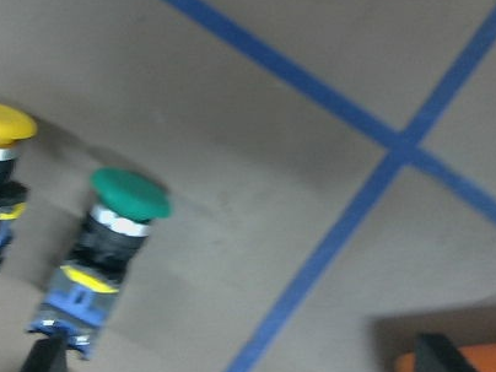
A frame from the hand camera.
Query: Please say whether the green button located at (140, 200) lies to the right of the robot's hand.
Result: No.
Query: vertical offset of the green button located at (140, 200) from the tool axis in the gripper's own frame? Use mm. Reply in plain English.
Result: 24 millimeters up in the wrist view.
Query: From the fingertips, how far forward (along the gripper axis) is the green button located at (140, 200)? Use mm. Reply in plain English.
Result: Approximately 88 millimeters.
